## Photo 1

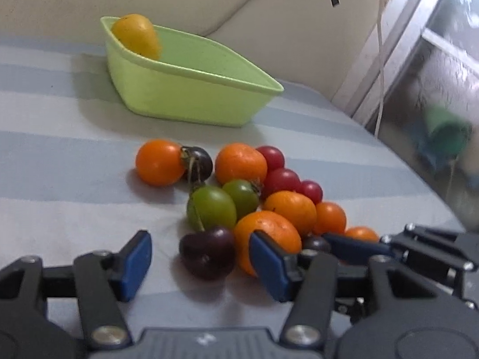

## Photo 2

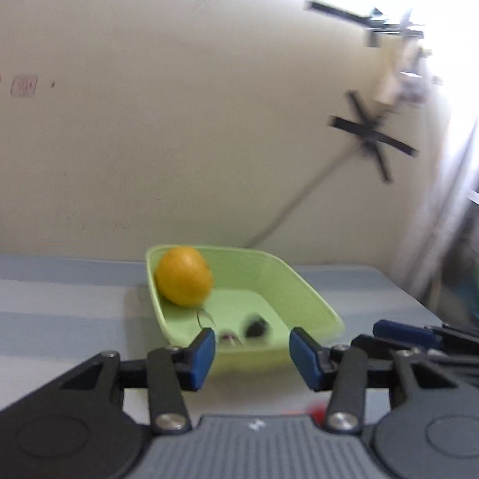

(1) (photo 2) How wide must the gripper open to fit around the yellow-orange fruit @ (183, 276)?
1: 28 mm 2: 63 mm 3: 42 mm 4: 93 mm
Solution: 2
